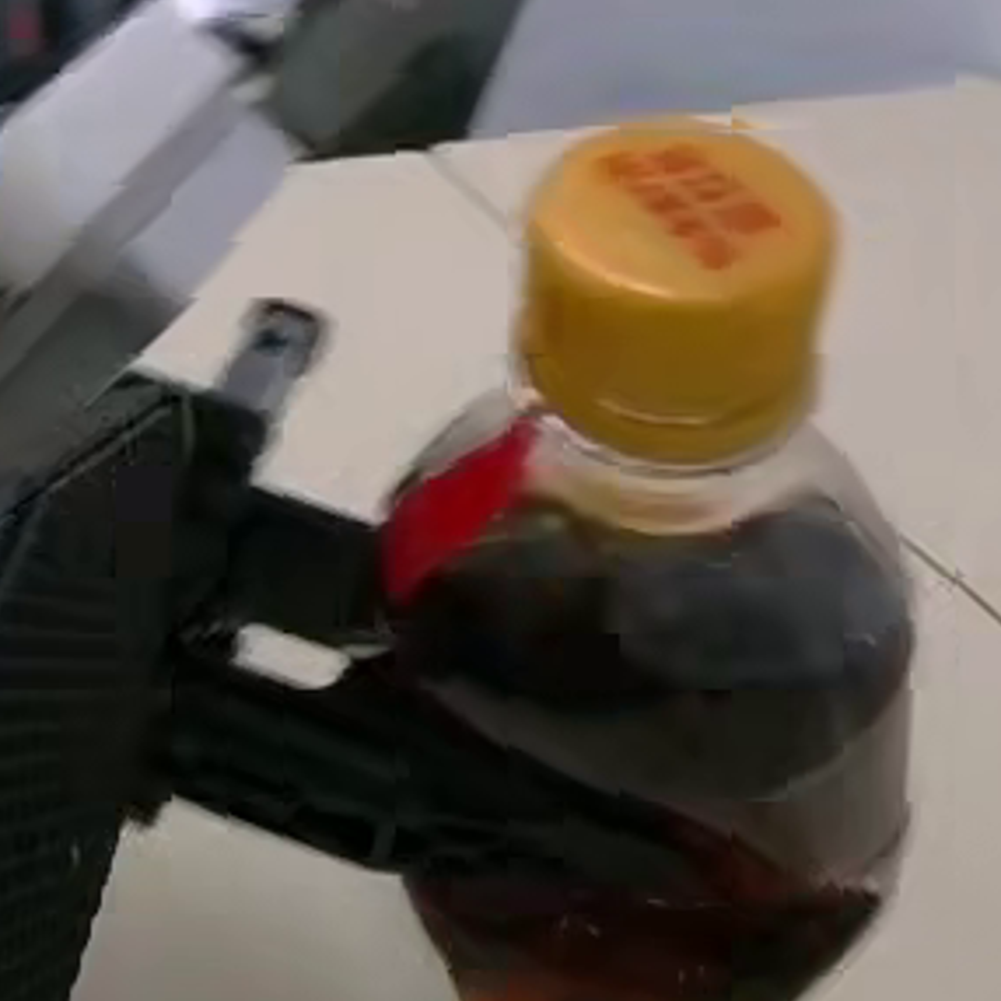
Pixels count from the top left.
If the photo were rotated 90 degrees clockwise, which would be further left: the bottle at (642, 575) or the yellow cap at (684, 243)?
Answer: The bottle
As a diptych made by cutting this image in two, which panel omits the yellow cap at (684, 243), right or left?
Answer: Left
